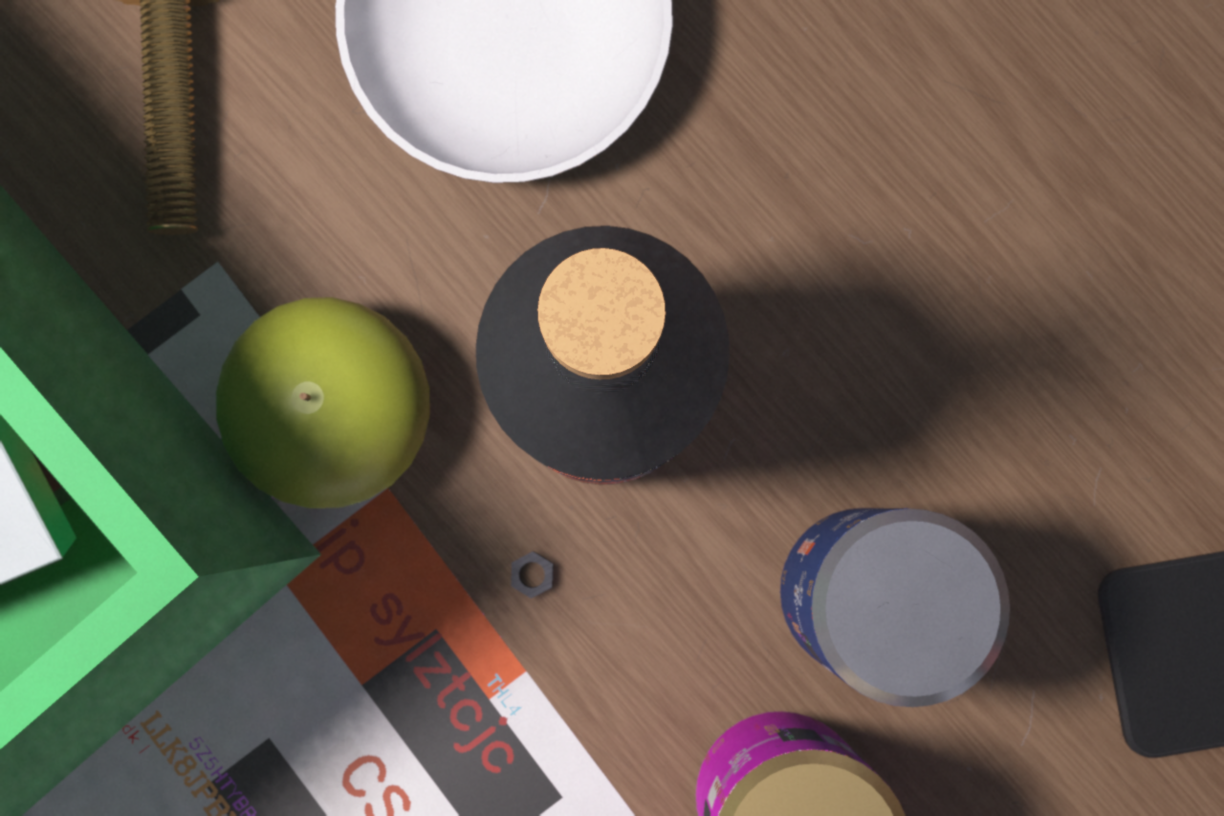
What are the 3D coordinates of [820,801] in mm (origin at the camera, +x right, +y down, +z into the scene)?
(69, 130, 605)

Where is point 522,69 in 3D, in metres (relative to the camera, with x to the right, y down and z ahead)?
(-0.036, -0.136, 0.737)

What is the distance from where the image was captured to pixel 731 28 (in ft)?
2.435

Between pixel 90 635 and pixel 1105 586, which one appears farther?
pixel 1105 586

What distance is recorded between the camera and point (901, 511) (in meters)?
0.614

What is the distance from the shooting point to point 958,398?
73.5 centimetres

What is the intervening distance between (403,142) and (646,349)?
0.953 ft

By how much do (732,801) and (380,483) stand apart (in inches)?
7.06

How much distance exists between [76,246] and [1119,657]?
1.461 ft

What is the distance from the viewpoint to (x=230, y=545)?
58.5cm

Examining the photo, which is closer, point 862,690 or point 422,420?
point 862,690

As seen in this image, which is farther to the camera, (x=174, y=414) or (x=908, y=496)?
(x=908, y=496)

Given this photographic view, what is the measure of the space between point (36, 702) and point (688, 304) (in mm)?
213

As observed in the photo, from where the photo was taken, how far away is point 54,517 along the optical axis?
0.682 meters

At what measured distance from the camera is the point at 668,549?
73.1 centimetres

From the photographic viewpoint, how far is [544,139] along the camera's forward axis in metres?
0.729

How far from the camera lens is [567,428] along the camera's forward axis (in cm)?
52.0
